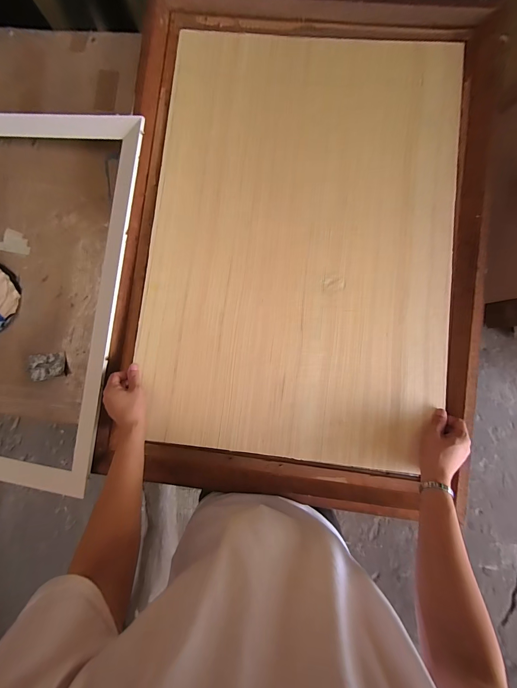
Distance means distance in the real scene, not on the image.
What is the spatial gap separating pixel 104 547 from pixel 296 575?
0.847ft

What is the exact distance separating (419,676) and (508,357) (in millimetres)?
1489

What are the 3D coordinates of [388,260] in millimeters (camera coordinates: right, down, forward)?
(260, -167, 614)

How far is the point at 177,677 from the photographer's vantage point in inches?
7.87

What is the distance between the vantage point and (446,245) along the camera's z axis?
61.0cm

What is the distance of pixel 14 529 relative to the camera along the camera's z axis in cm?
145.4

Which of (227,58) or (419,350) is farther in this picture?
(227,58)

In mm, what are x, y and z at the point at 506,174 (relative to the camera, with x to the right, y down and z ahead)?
(987, -677, 1237)

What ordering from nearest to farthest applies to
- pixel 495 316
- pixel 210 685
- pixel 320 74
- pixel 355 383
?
pixel 210 685 → pixel 355 383 → pixel 320 74 → pixel 495 316

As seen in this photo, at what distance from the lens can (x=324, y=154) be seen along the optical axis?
2.108ft

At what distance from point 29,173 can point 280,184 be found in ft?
1.867

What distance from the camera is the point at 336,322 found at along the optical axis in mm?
604

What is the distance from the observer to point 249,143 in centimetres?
65.5

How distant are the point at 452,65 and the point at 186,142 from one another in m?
0.573

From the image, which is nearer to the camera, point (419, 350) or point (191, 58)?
point (419, 350)

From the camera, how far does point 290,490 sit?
593 millimetres

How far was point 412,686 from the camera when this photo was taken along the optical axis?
0.232m

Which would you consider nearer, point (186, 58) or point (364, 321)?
point (364, 321)

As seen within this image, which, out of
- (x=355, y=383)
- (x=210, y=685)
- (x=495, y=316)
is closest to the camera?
(x=210, y=685)

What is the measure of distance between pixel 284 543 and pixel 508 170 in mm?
1582

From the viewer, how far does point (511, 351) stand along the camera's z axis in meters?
1.354

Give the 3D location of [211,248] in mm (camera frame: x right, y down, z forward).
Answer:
(-97, -197, 626)

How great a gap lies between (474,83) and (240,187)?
0.526 m
